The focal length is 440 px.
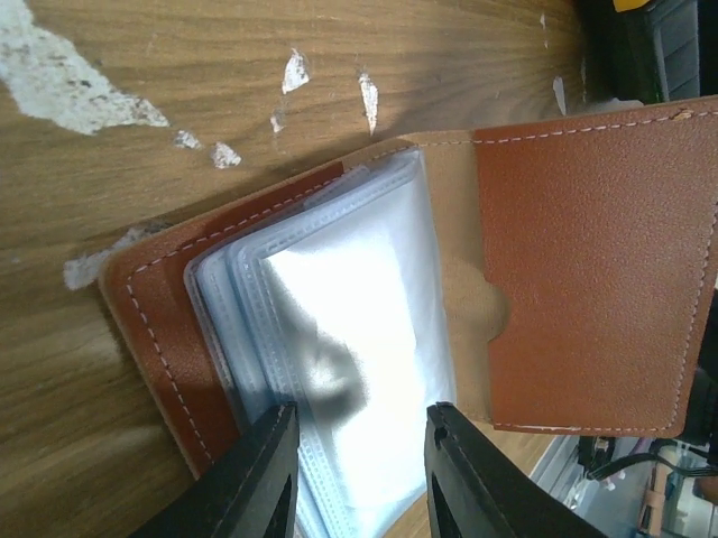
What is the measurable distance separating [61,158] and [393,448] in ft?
0.331

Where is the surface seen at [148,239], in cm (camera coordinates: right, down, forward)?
(-3.5, -0.6, 7.4)

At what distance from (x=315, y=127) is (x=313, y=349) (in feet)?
0.163

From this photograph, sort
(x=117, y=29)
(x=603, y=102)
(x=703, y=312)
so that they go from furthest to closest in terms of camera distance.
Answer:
(x=603, y=102) → (x=703, y=312) → (x=117, y=29)

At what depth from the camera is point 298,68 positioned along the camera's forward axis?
0.308 feet

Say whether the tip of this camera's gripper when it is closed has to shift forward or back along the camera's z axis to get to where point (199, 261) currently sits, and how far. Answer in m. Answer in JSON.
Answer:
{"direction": "back", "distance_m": 0.017}

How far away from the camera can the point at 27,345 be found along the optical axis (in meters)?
0.065

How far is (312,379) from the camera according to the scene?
0.310 ft

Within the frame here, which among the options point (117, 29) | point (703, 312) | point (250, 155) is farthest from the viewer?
point (703, 312)

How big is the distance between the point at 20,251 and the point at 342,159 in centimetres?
6.5

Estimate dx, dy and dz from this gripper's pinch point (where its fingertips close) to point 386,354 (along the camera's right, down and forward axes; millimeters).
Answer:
(6, -14, 15)

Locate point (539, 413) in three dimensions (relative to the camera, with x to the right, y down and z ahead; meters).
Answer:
(0.056, 0.043, 0.135)

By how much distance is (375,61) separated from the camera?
11.0cm

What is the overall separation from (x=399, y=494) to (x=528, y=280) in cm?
7.1

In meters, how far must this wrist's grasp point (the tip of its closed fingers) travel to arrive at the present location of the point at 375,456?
0.025

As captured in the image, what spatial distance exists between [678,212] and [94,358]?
0.409 ft

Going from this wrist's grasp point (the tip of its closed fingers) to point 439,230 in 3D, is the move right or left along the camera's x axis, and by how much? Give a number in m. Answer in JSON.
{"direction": "right", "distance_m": 0.021}

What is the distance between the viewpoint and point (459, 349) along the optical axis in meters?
0.135

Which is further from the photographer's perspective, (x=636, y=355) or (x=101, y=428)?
(x=636, y=355)

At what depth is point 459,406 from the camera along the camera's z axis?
0.146m

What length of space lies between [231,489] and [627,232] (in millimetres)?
101

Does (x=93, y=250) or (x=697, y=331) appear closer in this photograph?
(x=93, y=250)

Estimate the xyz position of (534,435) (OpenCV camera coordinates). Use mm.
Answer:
(102, 93, 253)

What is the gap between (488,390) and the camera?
5.42 inches

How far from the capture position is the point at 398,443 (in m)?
0.121

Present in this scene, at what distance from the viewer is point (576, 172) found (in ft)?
0.335

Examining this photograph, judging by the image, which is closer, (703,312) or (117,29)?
(117,29)
